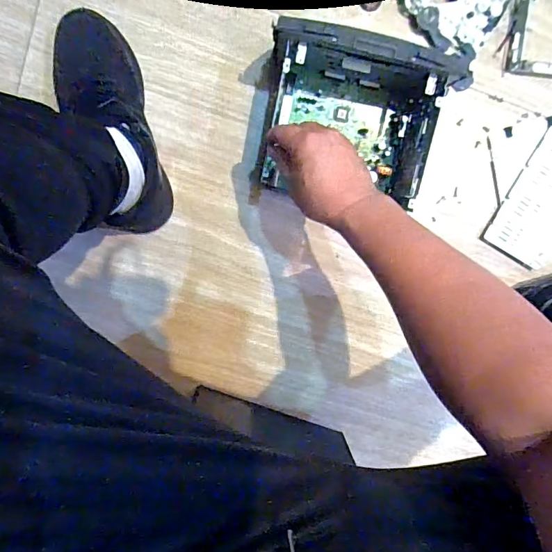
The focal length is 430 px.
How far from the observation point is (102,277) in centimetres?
59.1

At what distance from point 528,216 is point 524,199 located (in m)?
0.024

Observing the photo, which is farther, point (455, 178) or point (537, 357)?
point (455, 178)

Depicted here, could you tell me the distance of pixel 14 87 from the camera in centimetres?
56.8

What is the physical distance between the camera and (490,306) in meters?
0.294

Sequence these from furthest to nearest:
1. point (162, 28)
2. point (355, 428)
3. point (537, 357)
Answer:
point (355, 428) > point (162, 28) > point (537, 357)

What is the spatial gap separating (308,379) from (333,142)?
36.0 centimetres

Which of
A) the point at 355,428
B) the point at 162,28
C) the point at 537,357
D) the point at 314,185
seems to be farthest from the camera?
the point at 355,428

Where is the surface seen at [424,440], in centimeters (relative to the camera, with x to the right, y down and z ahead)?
(22.6, 25.0, 65.3)

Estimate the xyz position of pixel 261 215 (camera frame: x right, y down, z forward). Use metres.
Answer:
(-0.021, -0.084, 0.593)

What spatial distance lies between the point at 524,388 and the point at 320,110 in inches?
16.60

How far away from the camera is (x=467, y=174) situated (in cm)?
59.8

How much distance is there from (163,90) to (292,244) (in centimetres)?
26.5

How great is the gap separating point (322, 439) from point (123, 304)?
0.348m

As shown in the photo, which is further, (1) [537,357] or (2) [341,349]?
(2) [341,349]

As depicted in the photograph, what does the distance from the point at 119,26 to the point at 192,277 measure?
0.338m

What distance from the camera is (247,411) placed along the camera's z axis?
24.40 inches

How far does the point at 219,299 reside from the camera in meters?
0.605

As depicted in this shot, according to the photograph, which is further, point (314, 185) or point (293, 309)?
point (293, 309)

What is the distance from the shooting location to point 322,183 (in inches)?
15.25

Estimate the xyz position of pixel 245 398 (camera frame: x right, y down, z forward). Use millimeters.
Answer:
(-44, 178, 621)

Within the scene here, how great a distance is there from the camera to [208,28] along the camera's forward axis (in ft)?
1.831

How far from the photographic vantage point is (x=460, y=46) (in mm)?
570
